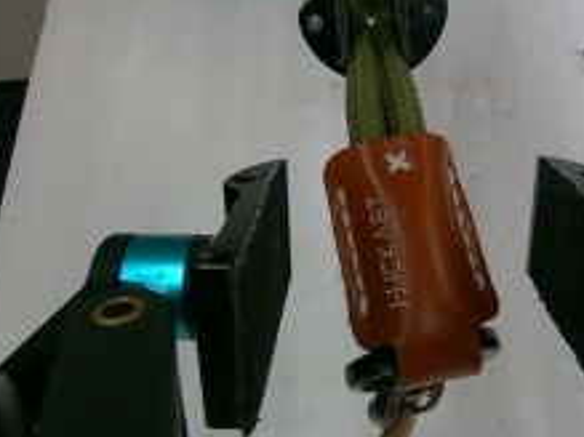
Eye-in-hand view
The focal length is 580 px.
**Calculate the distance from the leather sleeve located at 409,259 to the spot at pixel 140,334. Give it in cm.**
The distance separating the leather sleeve located at 409,259 and the spot at pixel 140,334 is roughly 4.2 cm.

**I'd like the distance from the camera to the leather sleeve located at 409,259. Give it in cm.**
In this image, the depth of the leather sleeve located at 409,259 is roughly 8.8 cm.

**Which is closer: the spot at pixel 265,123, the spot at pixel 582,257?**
In the depth comparison of the spot at pixel 265,123 and the spot at pixel 582,257, the closer one is the spot at pixel 582,257.

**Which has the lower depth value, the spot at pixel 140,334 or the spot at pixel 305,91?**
Of the spot at pixel 140,334 and the spot at pixel 305,91, the one in front from the camera's view is the spot at pixel 140,334.

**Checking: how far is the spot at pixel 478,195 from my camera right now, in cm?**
In camera coordinates, the spot at pixel 478,195 has a depth of 23.4 cm.

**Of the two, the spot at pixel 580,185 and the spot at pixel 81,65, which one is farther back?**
Of the two, the spot at pixel 580,185 and the spot at pixel 81,65, the farther is the spot at pixel 81,65.

